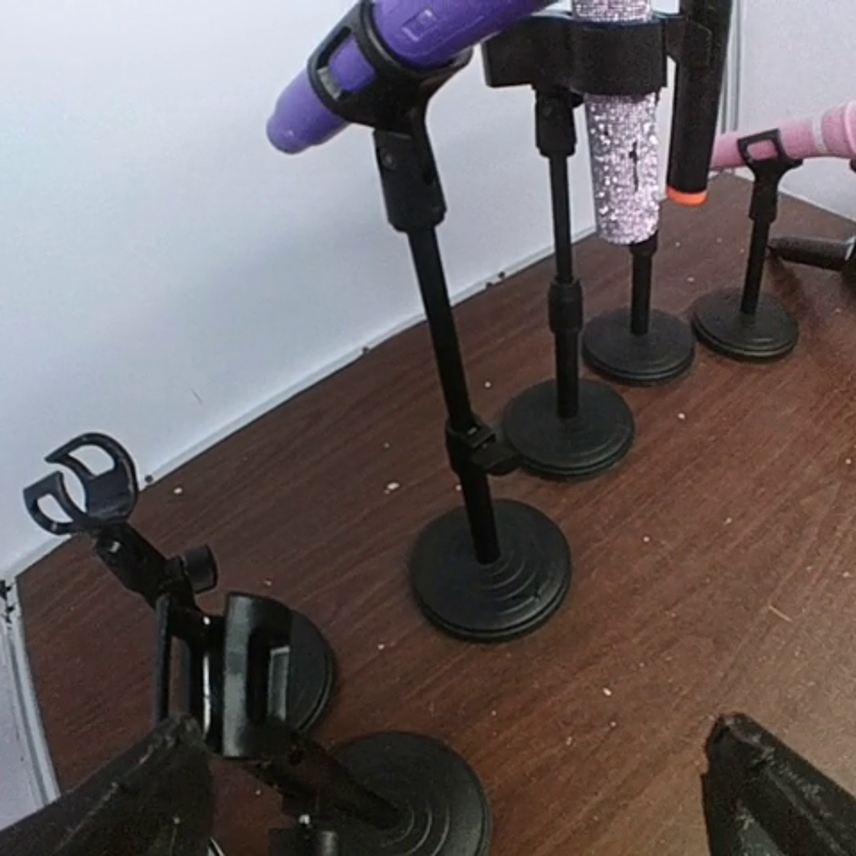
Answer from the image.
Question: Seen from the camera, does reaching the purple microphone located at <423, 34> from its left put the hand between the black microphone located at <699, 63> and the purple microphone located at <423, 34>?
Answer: No

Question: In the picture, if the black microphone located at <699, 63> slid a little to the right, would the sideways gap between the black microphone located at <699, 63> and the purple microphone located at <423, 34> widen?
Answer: Yes

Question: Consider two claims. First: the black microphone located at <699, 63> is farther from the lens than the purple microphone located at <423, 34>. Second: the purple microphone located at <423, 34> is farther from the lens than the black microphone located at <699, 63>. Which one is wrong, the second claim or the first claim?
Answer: The second claim

